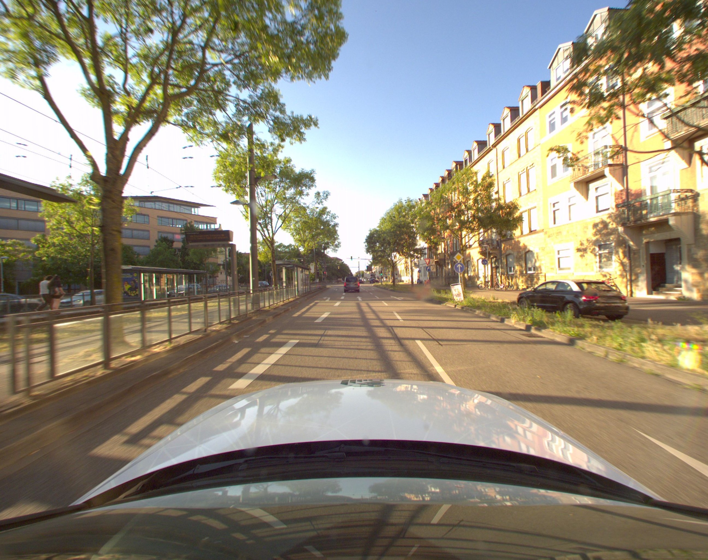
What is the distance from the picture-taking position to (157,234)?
60.8m

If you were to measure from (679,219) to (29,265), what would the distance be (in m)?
55.8

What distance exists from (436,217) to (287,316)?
1001cm

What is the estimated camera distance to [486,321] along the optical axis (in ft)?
31.1

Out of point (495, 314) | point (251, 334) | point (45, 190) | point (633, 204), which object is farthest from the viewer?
point (633, 204)

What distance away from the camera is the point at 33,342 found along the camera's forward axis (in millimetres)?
3063

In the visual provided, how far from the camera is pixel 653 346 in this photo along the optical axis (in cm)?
471

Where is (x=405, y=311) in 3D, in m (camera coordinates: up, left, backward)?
(-1.55, -2.25, -12.76)

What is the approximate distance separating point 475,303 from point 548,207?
1419 centimetres

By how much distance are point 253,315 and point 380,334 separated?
518 cm

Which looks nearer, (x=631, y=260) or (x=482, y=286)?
(x=631, y=260)

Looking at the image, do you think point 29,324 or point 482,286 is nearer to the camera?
point 29,324

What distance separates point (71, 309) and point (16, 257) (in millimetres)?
44240

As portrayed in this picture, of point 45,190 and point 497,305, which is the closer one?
point 45,190

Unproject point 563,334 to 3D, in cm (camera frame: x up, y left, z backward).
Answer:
(-137, -501, -650)

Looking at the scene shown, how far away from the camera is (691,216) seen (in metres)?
12.3

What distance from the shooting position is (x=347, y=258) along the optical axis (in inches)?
2104

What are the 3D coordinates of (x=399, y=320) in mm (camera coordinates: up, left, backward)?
(-1555, -1520, -9899)

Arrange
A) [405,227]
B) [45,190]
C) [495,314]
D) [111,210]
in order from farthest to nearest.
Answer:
[405,227], [495,314], [111,210], [45,190]

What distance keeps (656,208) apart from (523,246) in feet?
32.9

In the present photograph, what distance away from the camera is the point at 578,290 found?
9.07m

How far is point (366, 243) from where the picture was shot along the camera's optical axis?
44149mm

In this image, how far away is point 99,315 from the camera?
3.86 m
